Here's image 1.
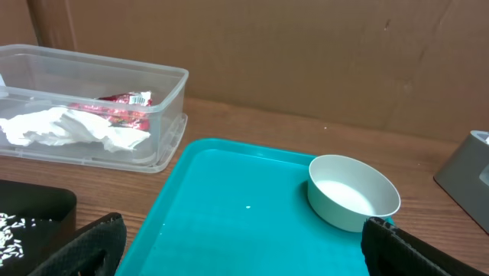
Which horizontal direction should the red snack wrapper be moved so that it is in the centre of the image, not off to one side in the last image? right
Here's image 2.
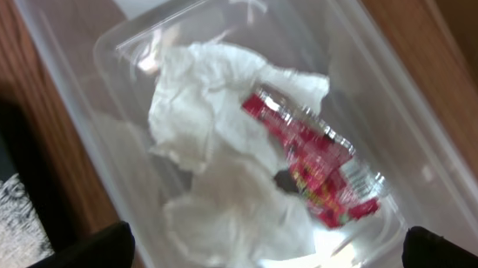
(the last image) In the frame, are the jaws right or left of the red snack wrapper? left
